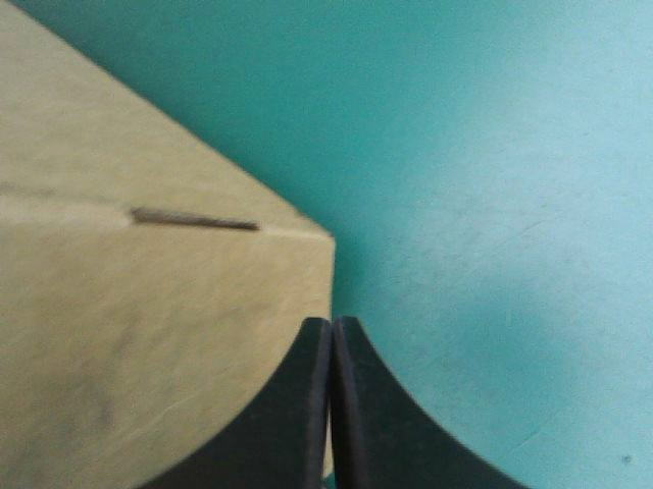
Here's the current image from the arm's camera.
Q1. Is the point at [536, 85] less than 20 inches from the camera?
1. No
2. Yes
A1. 2

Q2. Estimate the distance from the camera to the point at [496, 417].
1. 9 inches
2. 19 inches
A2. 1

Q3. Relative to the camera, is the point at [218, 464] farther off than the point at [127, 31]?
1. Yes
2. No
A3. 2

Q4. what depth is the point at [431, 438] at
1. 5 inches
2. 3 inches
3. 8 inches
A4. 2

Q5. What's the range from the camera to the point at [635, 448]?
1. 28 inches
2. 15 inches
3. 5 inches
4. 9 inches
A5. 4

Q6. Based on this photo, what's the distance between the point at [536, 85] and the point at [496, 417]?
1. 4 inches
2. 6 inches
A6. 2

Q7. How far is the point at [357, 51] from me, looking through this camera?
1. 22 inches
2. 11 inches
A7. 2

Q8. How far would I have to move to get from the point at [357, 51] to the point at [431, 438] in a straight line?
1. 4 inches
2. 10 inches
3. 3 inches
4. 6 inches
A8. 2

